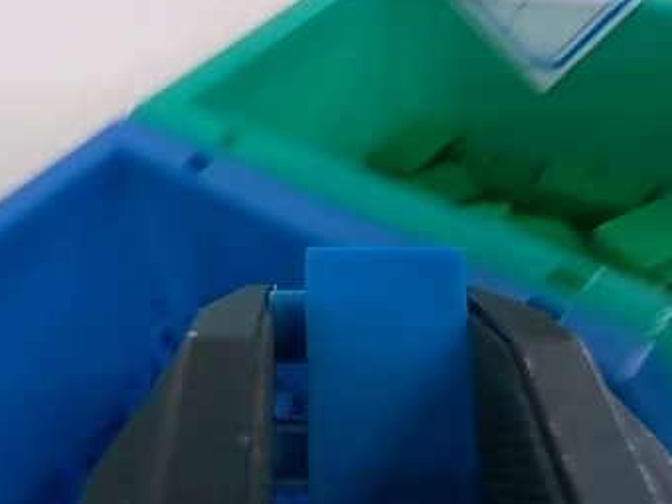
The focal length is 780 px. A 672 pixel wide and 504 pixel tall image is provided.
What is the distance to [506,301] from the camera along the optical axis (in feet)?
0.290

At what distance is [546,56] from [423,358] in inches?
7.54

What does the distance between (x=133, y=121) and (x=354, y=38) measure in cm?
8.7

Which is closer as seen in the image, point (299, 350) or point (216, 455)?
point (216, 455)

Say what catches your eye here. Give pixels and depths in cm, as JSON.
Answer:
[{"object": "blue block", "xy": [380, 382], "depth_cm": 8.5}]

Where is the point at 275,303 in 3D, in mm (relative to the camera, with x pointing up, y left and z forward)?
(-6, 7, 90)

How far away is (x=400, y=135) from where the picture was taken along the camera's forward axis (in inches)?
11.23

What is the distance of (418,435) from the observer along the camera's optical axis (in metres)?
0.085

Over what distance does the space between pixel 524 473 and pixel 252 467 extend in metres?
0.023

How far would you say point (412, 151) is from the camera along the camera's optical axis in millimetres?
277

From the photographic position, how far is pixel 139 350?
22.2 cm

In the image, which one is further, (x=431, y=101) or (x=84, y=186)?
(x=431, y=101)

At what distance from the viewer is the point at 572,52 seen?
0.812 ft

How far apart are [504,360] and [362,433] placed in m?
0.019

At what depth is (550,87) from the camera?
25.8 centimetres

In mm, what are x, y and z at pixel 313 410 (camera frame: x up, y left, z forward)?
(-18, 3, 86)

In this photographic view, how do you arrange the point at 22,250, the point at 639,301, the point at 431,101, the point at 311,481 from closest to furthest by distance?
the point at 311,481, the point at 639,301, the point at 22,250, the point at 431,101

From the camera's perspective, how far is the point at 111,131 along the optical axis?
20.2 cm
